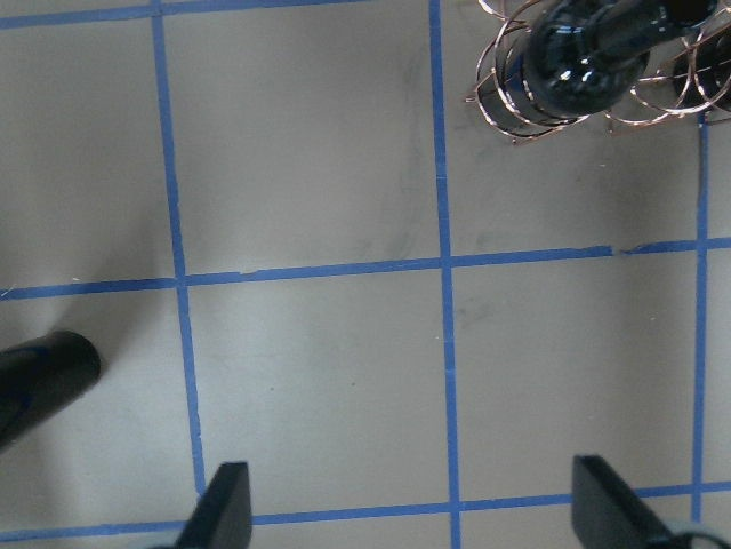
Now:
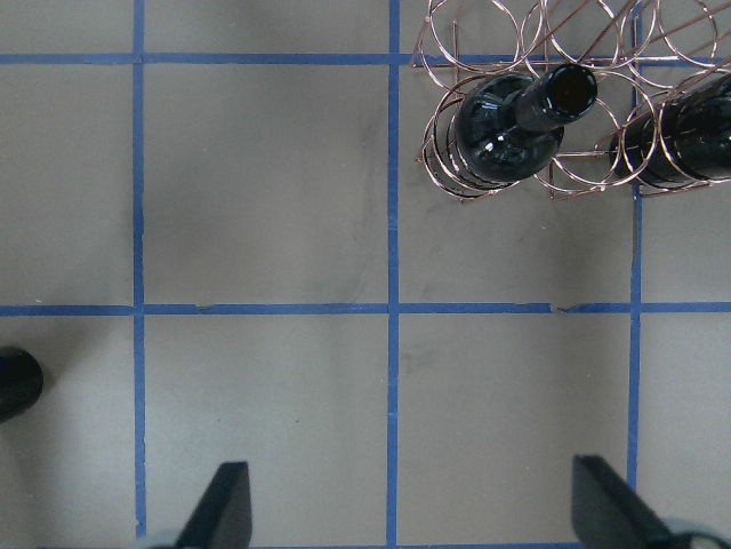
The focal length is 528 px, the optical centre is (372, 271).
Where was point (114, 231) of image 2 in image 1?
[148, 200]
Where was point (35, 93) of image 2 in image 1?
[50, 56]
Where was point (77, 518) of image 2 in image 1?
[138, 493]
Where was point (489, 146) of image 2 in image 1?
[565, 75]
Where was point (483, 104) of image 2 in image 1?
[558, 29]
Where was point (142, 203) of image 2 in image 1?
[174, 168]
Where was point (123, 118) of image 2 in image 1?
[146, 77]
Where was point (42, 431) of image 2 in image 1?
[95, 410]
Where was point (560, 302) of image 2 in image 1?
[622, 244]
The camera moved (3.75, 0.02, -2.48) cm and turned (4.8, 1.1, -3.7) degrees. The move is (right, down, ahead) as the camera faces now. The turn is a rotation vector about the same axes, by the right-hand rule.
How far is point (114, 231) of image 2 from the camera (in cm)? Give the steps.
Same point in image 1: (148, 200)
Lens distortion: small
Without the rotation = (148, 200) rotated by (-4.8, -1.1, 3.7) degrees = (142, 230)
Parallax in x = 142 - 114 = 28 px
Pixels from centre = 142 - 372 = -230 px
Depth = (focal length * move right - pixels from centre * move ahead) / parallax = (528 * 3.75 - (-230) * (-2.48)) / 28 = (1980 - 570.4) / 28 = 1409.6 / 28 = 50.3 cm
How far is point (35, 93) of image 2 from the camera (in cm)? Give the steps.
Same point in image 1: (50, 56)
Lens distortion: small
Without the rotation = (50, 56) rotated by (-4.8, -1.1, 3.7) degrees = (59, 84)
Parallax in x = 59 - 35 = 24 px
Pixels from centre = 59 - 372 = -313 px
Depth = (focal length * move right - pixels from centre * move ahead) / parallax = (528 * 3.75 - (-313) * (-2.48)) / 24 = (1980 - 776.24) / 24 = 1203.76 / 24 = 50.2 cm
